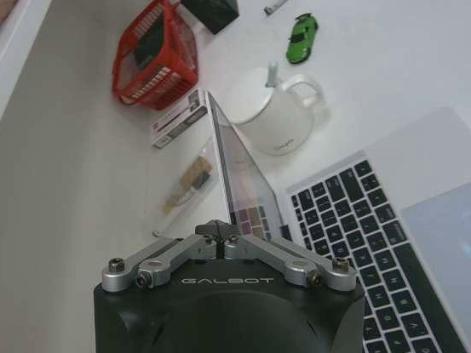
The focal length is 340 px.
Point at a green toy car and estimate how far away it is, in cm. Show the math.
Pixel: (302, 37)
Edge pixels: (295, 64), (309, 12)
Apparent size = √((309 − 295)² + (64 − 12)²) = 54 px
Actual size ≈ 8.9 cm
Distance from the camera = focal length × actual size / apparent size = 340 × 8.9 / 54 = 56.0 cm
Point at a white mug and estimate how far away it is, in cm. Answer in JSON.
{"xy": [274, 119], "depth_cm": 41.5}
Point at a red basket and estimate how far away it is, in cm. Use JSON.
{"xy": [156, 64], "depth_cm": 63.8}
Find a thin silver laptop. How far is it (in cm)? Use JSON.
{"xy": [369, 225], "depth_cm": 34.5}
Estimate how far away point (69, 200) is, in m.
0.534
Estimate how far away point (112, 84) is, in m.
0.737
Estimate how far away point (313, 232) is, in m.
0.382
